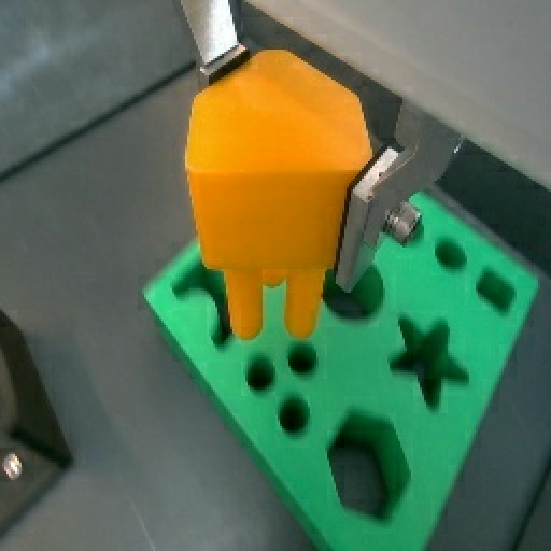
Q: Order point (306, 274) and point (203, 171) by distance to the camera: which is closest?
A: point (203, 171)
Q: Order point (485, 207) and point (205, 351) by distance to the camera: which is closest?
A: point (205, 351)
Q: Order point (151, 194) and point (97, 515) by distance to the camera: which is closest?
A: point (97, 515)
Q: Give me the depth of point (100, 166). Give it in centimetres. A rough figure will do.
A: 41 cm
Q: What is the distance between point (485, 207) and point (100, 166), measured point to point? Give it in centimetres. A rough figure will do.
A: 44 cm
